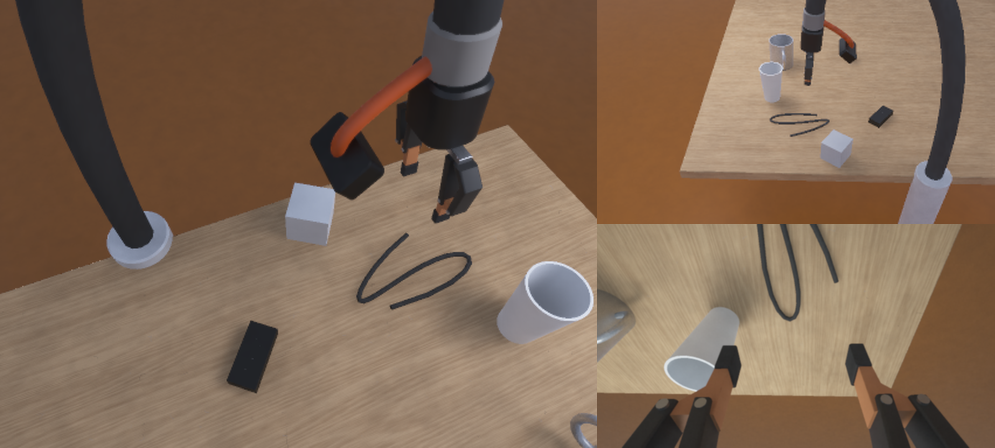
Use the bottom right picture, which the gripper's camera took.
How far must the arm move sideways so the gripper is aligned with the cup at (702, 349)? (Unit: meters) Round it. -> left: 0.11
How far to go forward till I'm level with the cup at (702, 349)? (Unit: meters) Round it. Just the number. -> 0.10
